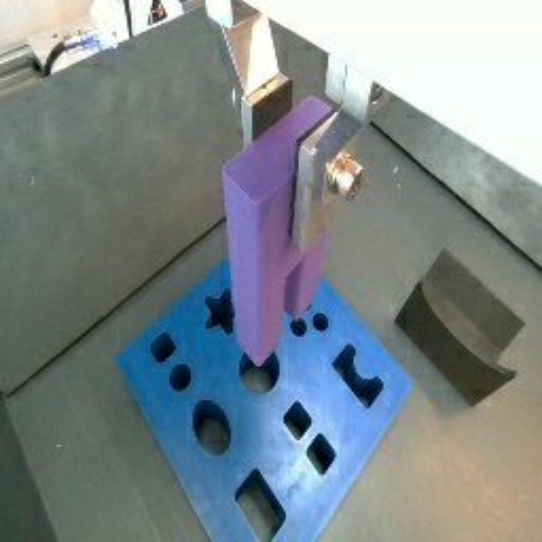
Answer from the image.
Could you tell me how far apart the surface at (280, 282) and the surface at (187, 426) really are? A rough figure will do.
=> 21 centimetres
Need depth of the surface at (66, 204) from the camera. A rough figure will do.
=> 38 centimetres
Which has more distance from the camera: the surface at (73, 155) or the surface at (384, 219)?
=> the surface at (384, 219)
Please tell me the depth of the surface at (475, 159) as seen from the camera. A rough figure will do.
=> 53 centimetres
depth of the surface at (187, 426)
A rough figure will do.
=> 32 centimetres
